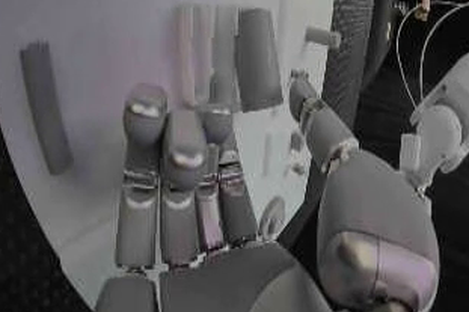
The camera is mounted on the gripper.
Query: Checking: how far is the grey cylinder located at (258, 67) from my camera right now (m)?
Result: 0.143 m or so.
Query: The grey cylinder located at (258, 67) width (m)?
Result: I'd put it at 0.031 m.
